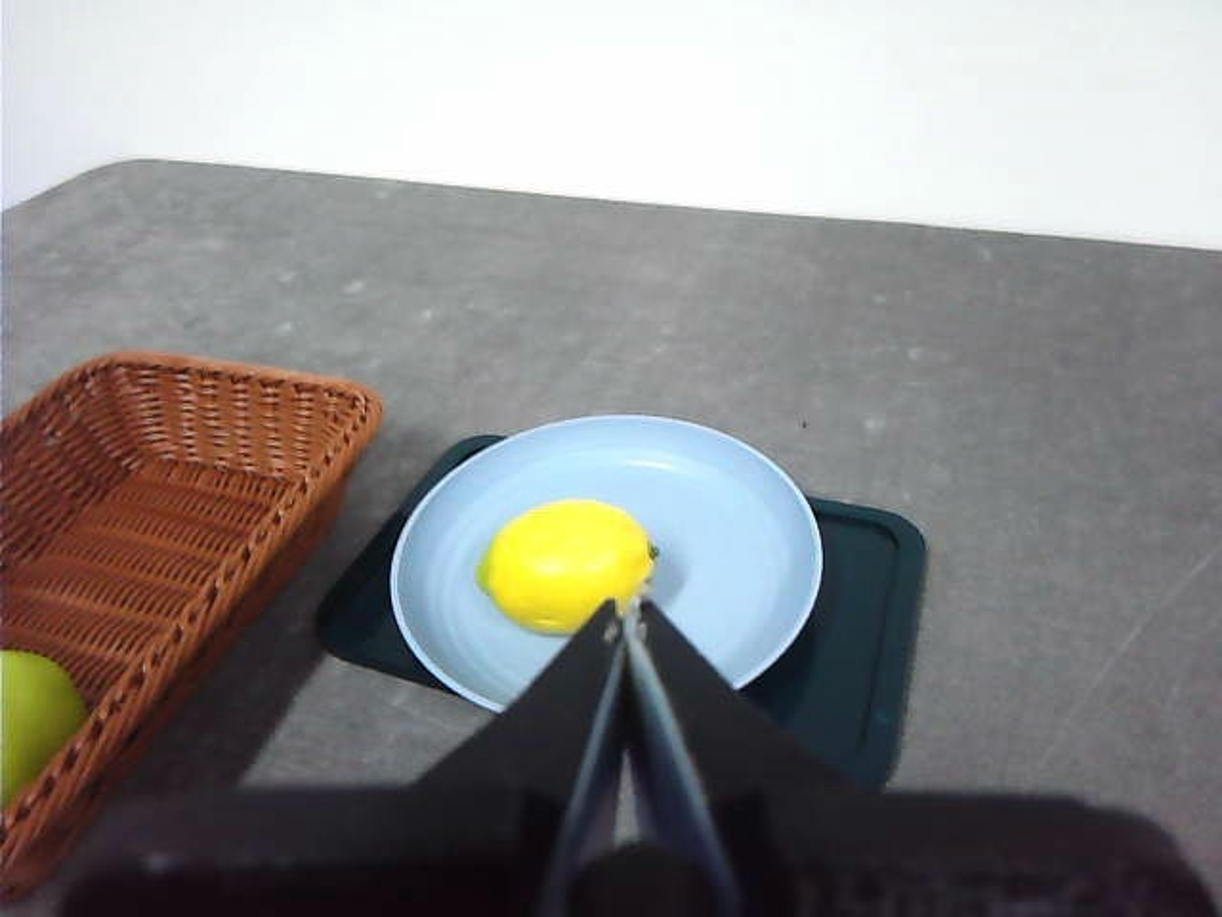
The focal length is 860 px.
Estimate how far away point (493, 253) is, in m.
0.72
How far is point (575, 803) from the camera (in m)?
0.08
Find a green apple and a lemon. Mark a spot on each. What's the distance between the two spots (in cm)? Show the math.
Green apple: pixel (41, 698), depth ≈ 32.3 cm
Lemon: pixel (569, 554), depth ≈ 36.5 cm
Offset across the image ≈ 20.1 cm
Depth offset = 36.5 - 32.3 = 4.2 cm
Straight-line distance = √(offset across the image² + depth offset²) = √(20.1² + 4.2²) = 20.5 cm
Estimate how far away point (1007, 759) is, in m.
0.34
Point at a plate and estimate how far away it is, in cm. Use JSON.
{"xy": [732, 526], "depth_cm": 43.2}
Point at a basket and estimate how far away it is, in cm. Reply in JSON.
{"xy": [172, 486], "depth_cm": 49.0}
